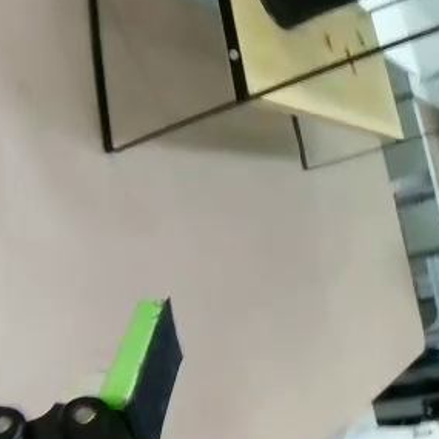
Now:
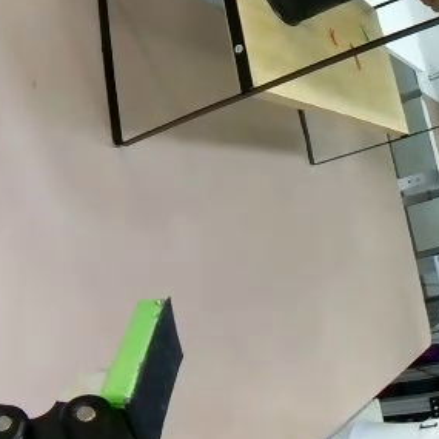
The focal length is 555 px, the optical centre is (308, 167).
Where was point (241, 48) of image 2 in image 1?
[235, 53]
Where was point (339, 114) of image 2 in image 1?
[334, 120]
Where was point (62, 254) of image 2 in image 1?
[53, 265]
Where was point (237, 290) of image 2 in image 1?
[231, 298]
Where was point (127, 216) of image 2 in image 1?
[118, 224]
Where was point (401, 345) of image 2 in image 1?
[398, 347]
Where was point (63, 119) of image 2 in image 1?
[54, 125]
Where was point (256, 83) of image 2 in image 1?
[252, 90]
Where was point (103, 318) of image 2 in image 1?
[95, 329]
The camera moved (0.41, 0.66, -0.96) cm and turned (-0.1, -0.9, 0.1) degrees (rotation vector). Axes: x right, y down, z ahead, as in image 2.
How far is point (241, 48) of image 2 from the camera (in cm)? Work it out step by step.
Match in image 1: (235, 53)
Lens distortion: small
Corrected for the turn = (235, 53) rotated by (0.1, 0.9, -0.1) degrees = (244, 52)
Disparity in y = 52 − 48 = 4 px, too small to triangulate
Depth ≈ 45.0 cm
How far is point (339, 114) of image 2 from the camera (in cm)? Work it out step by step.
Match in image 1: (334, 120)
Lens distortion: small
Corrected for the turn = (334, 120) rotated by (0.1, 0.9, -0.1) degrees = (343, 119)
Disparity in y = 119 − 114 = 5 px, too small to triangulate
Depth ≈ 59.7 cm
